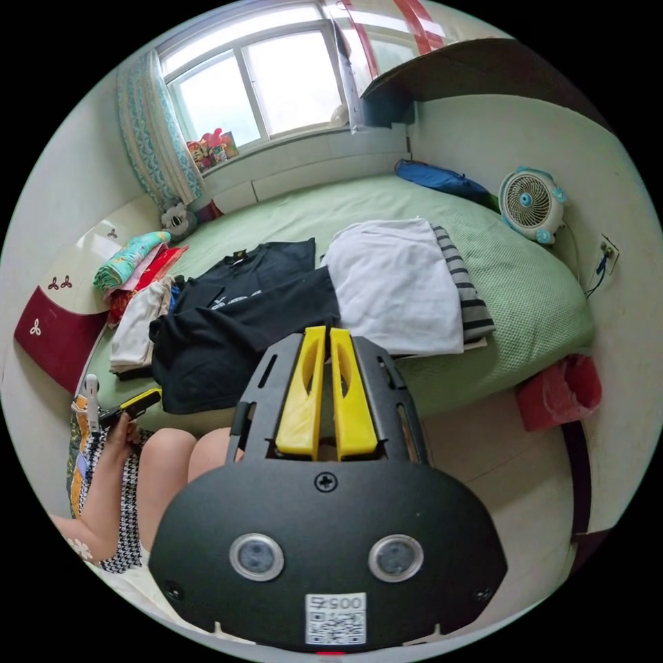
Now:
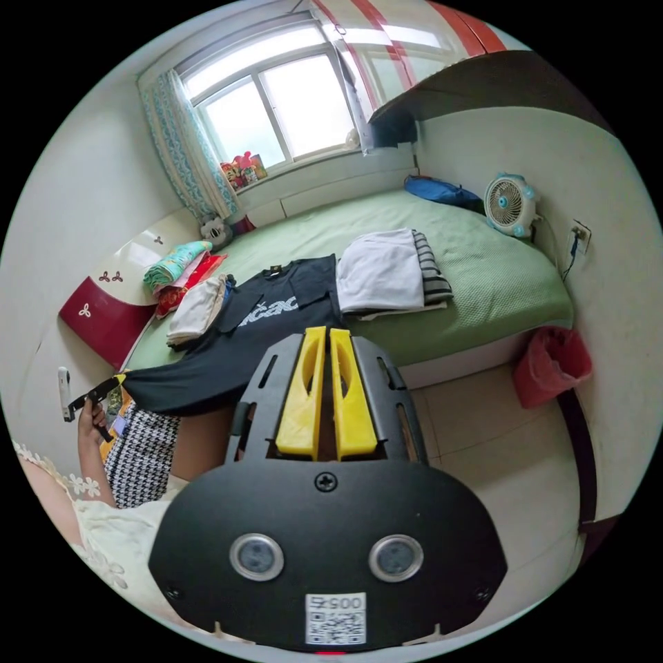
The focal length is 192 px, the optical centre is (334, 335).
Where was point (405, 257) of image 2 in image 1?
[429, 264]
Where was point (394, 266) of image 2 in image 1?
[414, 277]
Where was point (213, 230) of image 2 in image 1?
[174, 218]
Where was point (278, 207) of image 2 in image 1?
[249, 190]
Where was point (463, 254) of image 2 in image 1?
[491, 261]
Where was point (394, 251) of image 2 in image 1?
[410, 252]
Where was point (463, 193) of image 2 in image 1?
[469, 183]
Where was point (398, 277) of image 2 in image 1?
[424, 299]
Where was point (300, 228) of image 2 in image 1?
[272, 214]
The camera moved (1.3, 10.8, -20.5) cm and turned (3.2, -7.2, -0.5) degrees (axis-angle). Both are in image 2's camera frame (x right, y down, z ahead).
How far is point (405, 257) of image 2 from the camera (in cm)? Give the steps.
In image 1: (429, 264)
Lens distortion: too large to triangulate
Estimated depth ≈ 50.7 cm
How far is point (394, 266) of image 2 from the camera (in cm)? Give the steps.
In image 1: (414, 277)
Lens distortion: too large to triangulate
Estimated depth ≈ 50.0 cm
